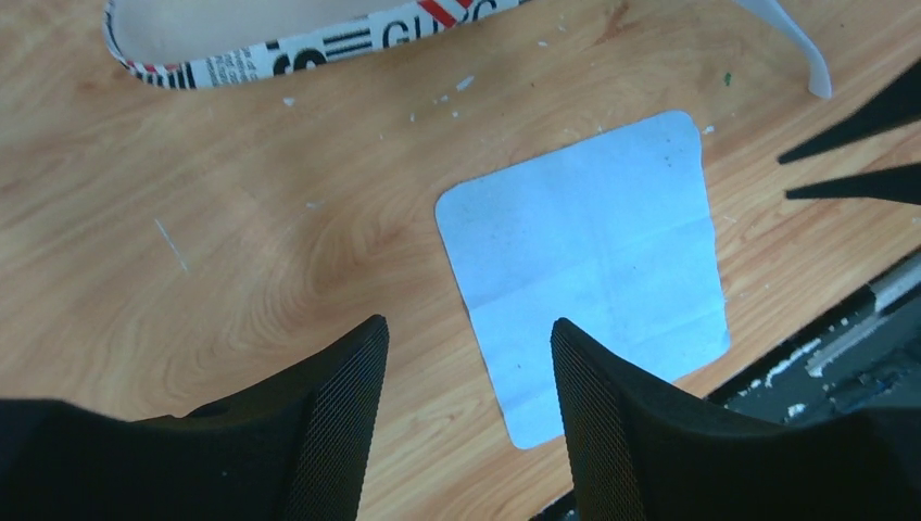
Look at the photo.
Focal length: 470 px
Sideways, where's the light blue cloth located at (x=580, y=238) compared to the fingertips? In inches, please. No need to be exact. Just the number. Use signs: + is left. -2
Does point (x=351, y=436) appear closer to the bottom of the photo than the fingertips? yep
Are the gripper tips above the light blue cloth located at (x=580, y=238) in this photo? nope
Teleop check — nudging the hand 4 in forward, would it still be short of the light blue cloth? nope
